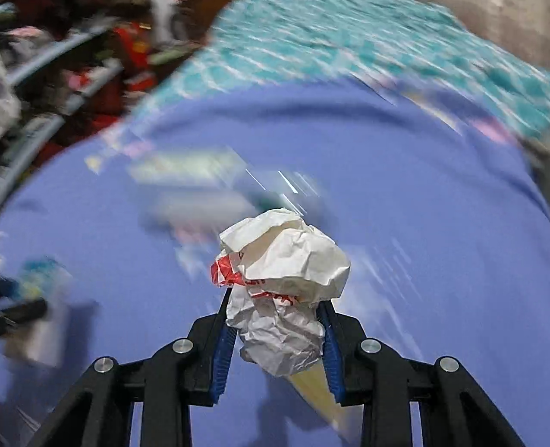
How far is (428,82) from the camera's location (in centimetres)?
34.9

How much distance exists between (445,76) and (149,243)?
66.0 cm

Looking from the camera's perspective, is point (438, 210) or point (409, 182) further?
point (409, 182)

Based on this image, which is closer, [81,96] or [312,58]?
[312,58]

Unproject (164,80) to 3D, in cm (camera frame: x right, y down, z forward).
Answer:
(-81.2, -106.3, 164.6)

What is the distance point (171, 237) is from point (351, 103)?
0.306 m

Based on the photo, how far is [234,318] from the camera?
8.8 centimetres

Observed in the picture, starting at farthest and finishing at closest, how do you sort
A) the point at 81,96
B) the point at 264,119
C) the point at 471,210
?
the point at 81,96, the point at 264,119, the point at 471,210

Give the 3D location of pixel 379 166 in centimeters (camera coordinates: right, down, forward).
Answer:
(11.6, -6.4, 27.7)

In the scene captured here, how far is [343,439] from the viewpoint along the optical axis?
0.122 meters

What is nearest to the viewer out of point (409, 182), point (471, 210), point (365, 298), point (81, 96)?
point (365, 298)

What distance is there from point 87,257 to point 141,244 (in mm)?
85

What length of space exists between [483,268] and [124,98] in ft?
7.469

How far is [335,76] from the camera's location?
17.19 inches

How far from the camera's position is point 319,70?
1.743 feet

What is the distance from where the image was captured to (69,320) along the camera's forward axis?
20.7cm

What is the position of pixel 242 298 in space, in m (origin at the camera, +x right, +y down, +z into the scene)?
(-0.011, 0.025, 0.087)

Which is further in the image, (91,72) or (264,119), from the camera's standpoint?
(91,72)

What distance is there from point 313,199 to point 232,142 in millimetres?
162

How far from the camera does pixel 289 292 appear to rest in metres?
0.081

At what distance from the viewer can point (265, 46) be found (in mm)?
861

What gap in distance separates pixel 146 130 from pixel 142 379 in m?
0.504

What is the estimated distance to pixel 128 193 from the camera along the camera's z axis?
32.6 centimetres
